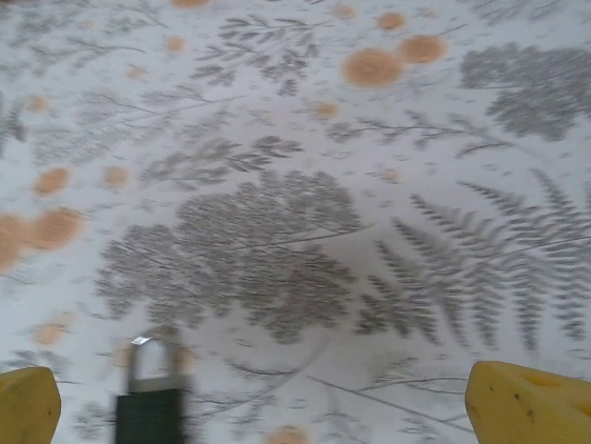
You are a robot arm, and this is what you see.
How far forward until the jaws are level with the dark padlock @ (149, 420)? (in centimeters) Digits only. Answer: 6.4
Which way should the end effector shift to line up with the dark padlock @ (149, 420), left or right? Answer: left
